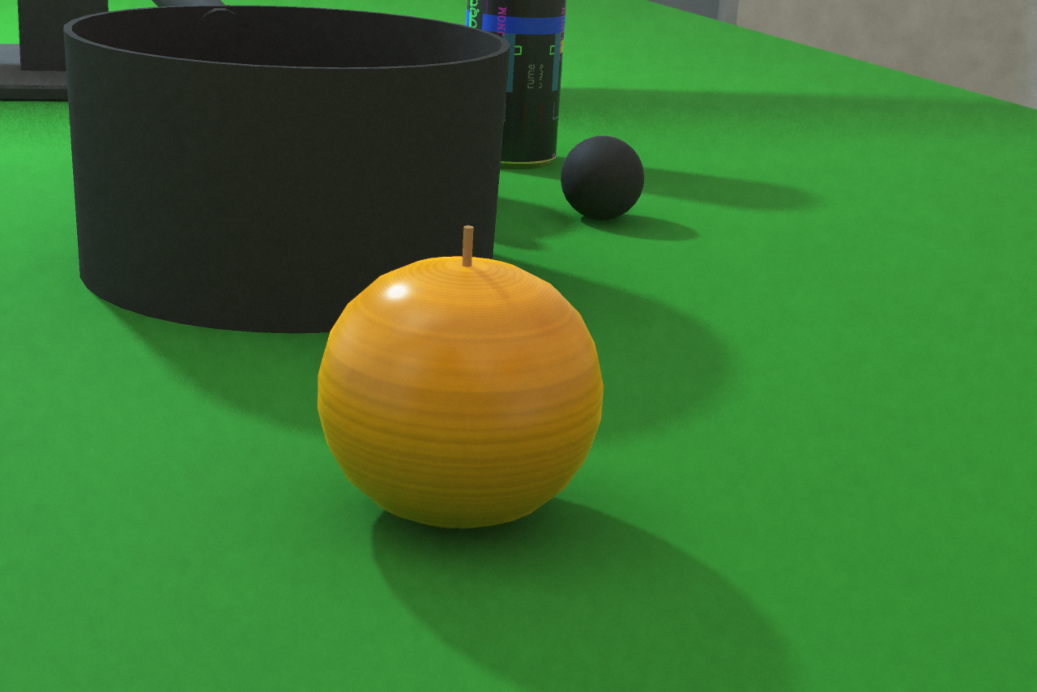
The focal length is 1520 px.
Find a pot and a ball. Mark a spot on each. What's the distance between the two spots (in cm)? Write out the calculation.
Pot: pixel (275, 155), depth ≈ 51.9 cm
Ball: pixel (602, 177), depth ≈ 70.2 cm
Offset in the image plane ≈ 12.3 cm
Depth offset = 70.2 - 51.9 = 18.3 cm
Total distance = sqrt(offset in the image plane^2 + depth offset^2) = sqrt(12.3^2 + 18.3^2) = 22.0 cm
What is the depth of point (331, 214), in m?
0.530
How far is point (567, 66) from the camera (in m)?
1.185
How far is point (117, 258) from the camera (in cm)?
55.2
